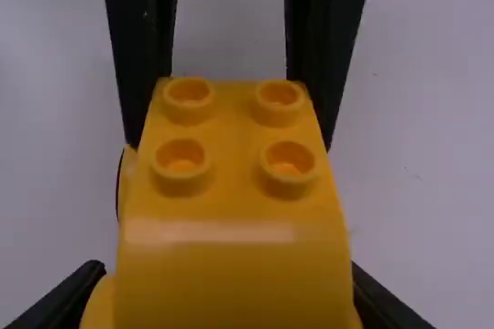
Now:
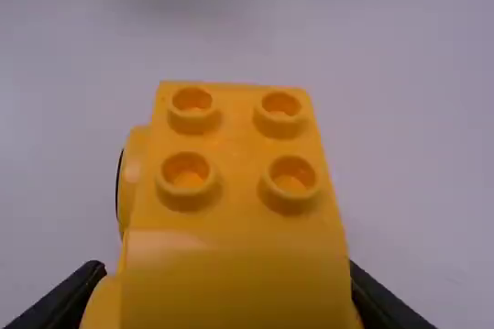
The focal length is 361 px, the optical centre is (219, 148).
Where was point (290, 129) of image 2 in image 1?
moved
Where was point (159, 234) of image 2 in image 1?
moved
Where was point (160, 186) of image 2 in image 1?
moved
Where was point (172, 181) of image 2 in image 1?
moved
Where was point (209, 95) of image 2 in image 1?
moved
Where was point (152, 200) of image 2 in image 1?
moved
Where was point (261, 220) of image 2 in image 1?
moved
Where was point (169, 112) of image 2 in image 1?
moved
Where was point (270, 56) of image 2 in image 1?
[434, 112]
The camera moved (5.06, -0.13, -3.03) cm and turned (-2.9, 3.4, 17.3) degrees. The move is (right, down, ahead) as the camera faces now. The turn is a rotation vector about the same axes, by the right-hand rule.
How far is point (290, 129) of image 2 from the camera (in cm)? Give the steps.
Match in image 1: it moved, so can't triangulate
Depth by eye ≈ 7.3 cm
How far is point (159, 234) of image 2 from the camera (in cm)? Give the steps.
Match in image 1: it moved, so can't triangulate
Depth by eye ≈ 5.8 cm
